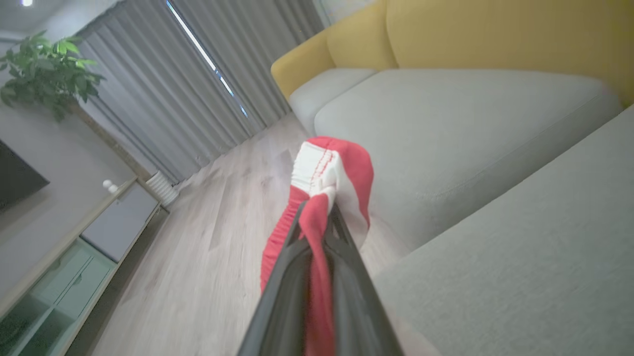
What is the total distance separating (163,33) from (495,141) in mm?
3566

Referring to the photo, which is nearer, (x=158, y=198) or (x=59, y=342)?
(x=59, y=342)

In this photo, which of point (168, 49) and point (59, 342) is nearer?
point (59, 342)

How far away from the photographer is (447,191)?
20.17 inches

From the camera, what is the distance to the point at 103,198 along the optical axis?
2.283 meters

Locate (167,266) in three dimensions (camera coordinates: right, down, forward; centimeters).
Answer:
(-104.9, 54.6, 166.9)

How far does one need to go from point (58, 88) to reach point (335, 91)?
257.5 cm

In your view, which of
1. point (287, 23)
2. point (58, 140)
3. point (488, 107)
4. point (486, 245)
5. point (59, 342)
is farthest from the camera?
point (287, 23)

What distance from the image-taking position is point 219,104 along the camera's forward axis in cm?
321.2

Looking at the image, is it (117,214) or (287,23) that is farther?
(287,23)

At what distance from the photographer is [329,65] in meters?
2.441

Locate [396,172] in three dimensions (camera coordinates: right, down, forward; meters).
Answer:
(0.207, -0.043, 0.628)

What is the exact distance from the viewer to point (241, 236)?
1.482 m

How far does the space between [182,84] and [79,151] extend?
1.364 m

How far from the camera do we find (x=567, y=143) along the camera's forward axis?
498 mm

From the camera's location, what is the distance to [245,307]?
3.356ft

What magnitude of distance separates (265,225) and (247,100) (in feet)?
7.883

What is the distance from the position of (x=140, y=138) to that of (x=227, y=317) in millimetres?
3135

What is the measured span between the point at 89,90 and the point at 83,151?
0.610 m

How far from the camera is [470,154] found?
1.753 feet

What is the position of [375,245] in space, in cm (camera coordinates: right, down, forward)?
(22.6, 22.1, 93.4)

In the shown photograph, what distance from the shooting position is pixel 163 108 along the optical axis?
10.097 ft

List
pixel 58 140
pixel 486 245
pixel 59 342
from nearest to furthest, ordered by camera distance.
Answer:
1. pixel 486 245
2. pixel 59 342
3. pixel 58 140
